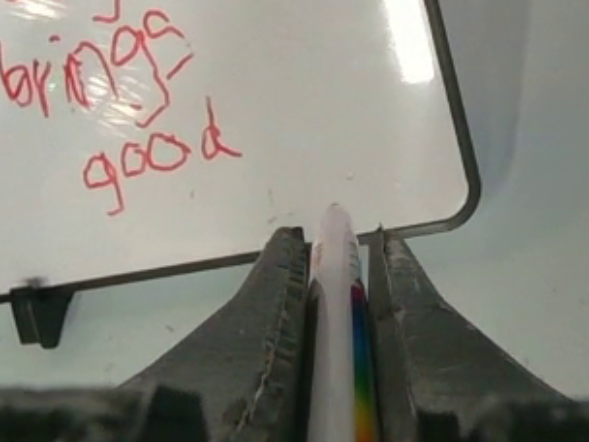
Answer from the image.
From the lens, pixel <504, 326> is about 0.366 m away.
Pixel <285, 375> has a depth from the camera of 0.087 m.
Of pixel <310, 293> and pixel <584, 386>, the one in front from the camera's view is pixel <310, 293>.
